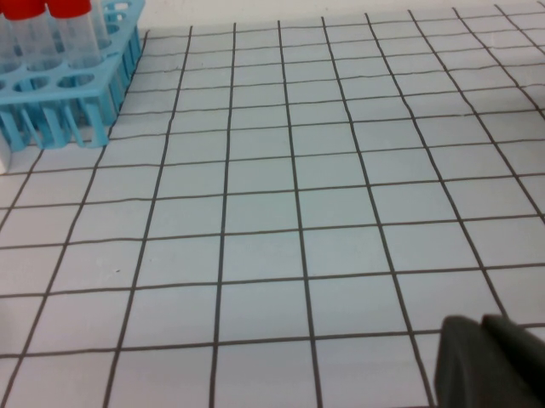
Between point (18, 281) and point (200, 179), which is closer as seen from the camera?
point (18, 281)

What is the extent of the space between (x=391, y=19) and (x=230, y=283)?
15.41 inches

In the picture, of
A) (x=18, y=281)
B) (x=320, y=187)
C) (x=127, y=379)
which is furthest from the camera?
(x=320, y=187)

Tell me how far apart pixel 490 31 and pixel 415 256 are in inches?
12.99

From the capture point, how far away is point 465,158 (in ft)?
1.184

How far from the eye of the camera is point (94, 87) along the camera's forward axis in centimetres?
35.8

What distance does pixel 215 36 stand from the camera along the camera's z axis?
1.766 ft

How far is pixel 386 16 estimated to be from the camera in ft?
1.827

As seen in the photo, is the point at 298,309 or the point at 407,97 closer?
the point at 298,309

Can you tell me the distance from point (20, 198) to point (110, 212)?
2.64 inches

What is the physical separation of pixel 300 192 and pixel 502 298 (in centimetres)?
13.7

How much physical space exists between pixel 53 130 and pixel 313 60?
24.3 centimetres

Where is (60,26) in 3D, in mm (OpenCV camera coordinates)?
(-145, -130, 365)

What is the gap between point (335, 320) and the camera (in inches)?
10.39

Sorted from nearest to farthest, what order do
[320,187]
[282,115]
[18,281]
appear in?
[18,281], [320,187], [282,115]

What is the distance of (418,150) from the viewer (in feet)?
1.216

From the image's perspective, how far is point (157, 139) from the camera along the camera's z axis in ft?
1.308

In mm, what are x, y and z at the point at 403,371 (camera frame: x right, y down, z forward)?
(64, 75, 240)

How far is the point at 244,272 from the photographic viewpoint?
291mm

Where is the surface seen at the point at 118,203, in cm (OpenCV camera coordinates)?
(-9.8, -0.5, 34.3)

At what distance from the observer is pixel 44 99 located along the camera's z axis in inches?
14.11

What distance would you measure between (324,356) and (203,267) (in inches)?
3.47

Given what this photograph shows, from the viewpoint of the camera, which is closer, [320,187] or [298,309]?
[298,309]
